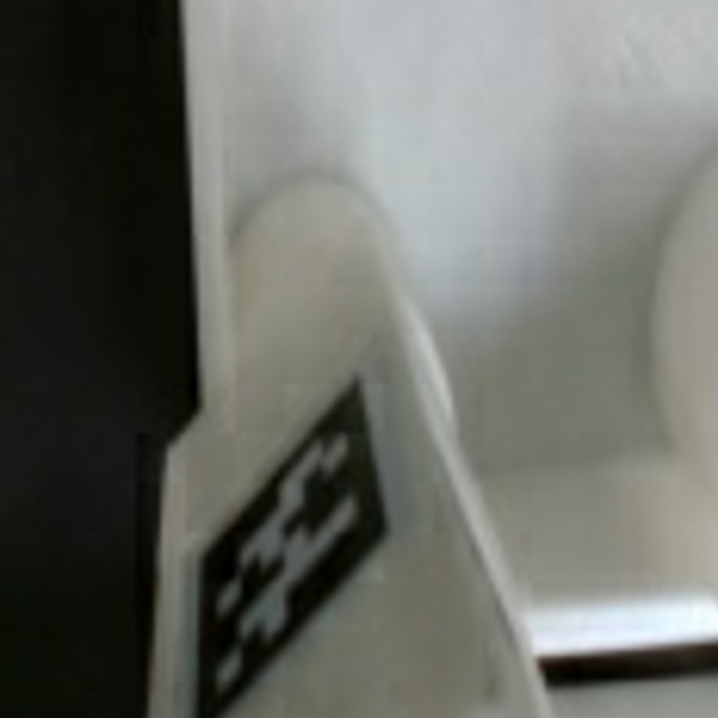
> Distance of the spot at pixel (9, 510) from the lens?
14.9 cm
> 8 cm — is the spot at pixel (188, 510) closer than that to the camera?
no
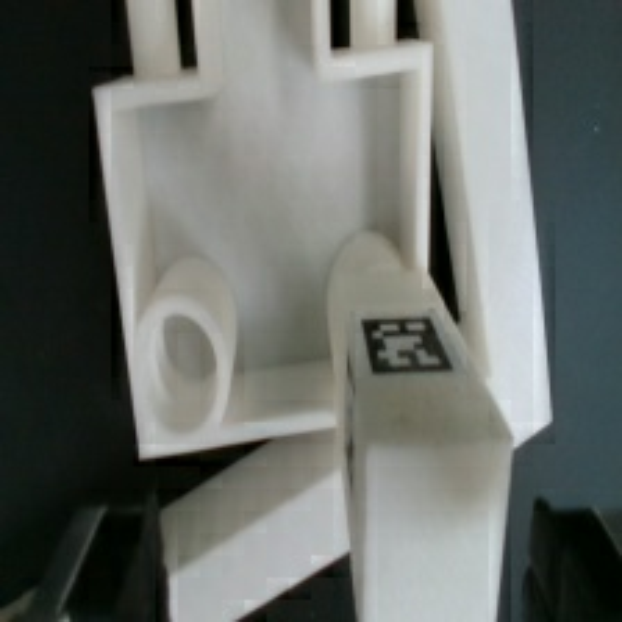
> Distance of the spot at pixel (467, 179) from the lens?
14.2 cm
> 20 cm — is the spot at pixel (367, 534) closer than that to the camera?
yes
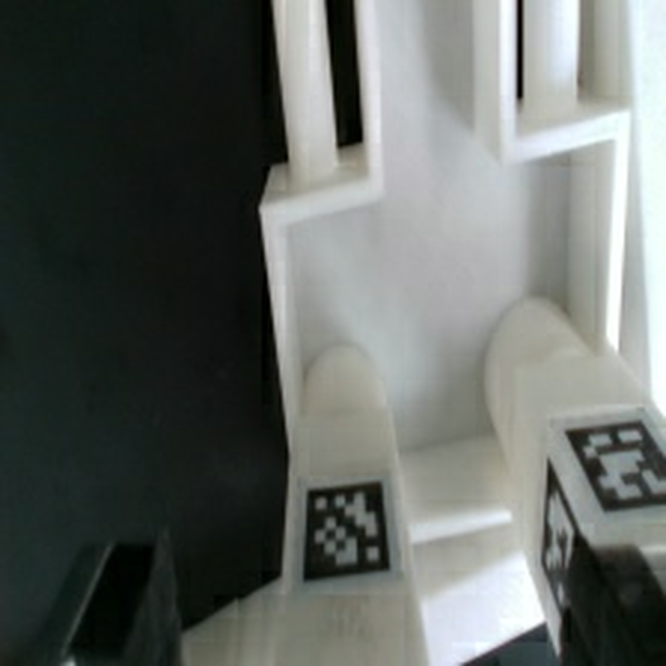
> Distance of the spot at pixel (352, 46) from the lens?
15.0 cm
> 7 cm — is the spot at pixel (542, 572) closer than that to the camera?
no
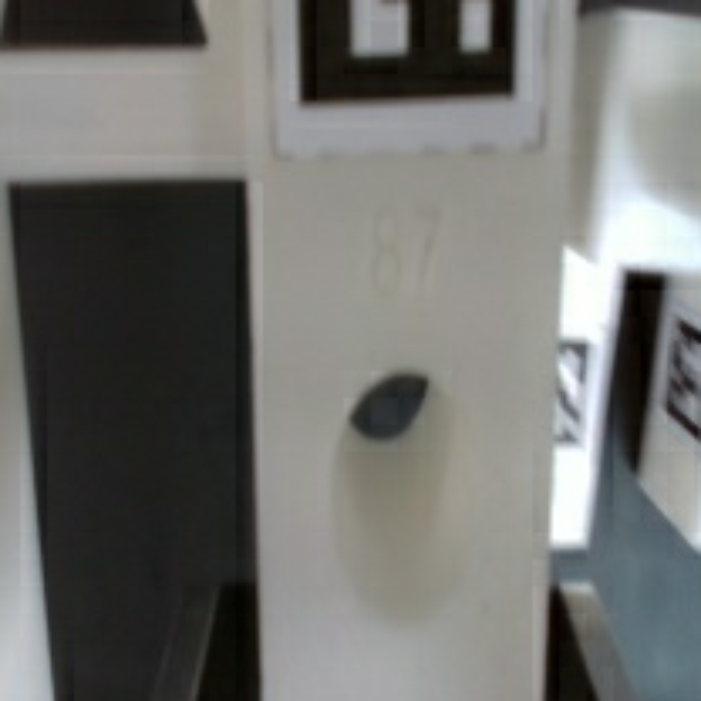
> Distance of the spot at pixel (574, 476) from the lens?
17.1 cm
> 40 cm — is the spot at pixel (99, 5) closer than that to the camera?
yes
